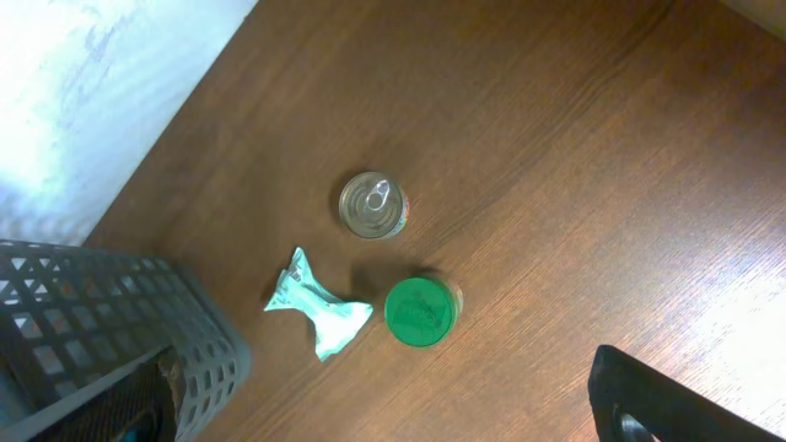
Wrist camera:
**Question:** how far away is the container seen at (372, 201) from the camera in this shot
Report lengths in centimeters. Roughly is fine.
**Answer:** Around 45 centimetres.

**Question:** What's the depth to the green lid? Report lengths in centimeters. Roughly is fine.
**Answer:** 37 centimetres or so.

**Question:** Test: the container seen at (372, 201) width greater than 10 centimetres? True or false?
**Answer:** False.

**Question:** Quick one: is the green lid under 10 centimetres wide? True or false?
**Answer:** True.

